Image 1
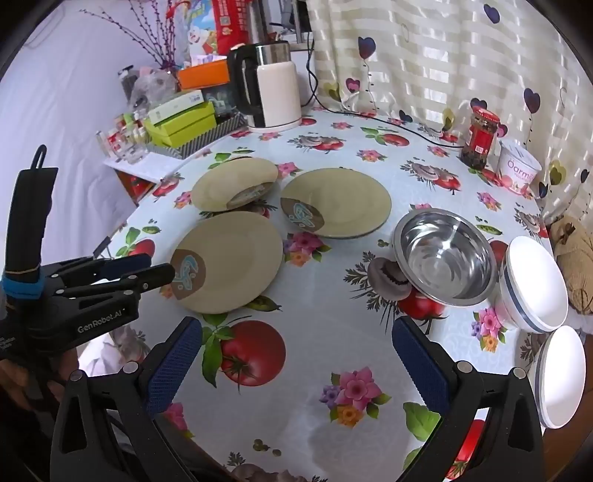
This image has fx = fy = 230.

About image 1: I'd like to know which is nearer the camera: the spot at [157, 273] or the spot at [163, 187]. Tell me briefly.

That's the spot at [157, 273].

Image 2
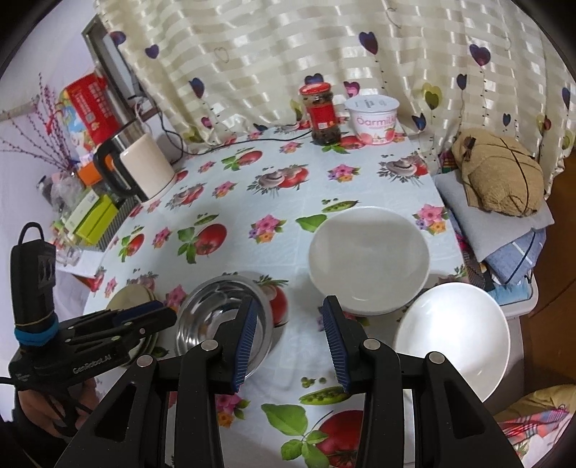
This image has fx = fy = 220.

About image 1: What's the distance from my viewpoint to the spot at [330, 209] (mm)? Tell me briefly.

Roughly 296 mm from the viewpoint.

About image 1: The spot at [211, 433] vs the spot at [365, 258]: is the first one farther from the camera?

no

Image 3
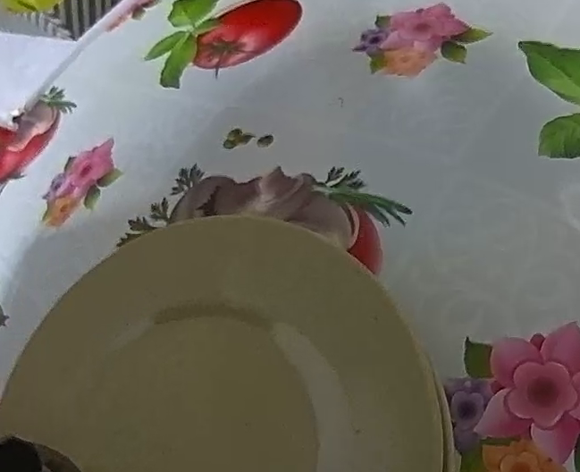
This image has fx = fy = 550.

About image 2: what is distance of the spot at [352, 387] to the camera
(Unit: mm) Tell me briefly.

Estimated at 64 mm.

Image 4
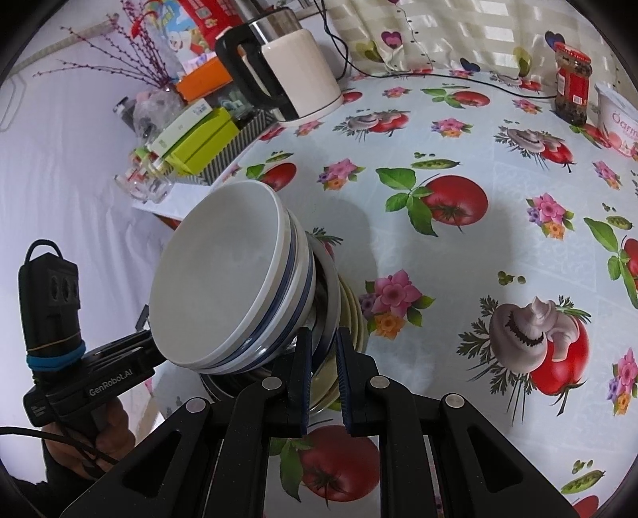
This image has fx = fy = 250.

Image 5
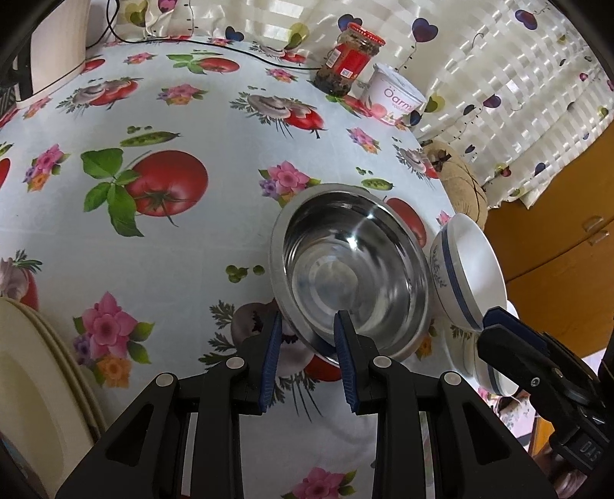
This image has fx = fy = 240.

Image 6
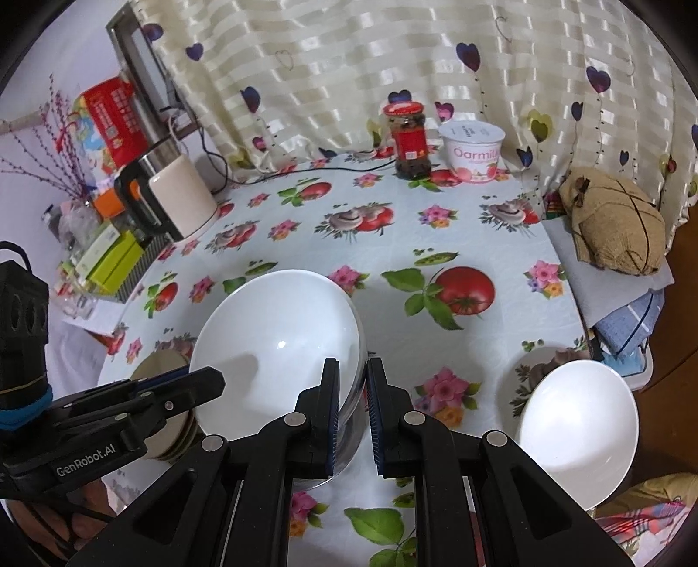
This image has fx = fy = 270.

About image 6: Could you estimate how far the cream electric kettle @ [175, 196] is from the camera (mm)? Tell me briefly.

445 mm.

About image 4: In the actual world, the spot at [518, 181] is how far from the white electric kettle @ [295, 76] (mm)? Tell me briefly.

My estimate is 372 mm.

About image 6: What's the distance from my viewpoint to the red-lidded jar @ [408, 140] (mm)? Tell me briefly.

The red-lidded jar @ [408, 140] sits about 370 mm away.

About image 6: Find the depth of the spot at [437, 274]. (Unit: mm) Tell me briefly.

It's about 294 mm away.

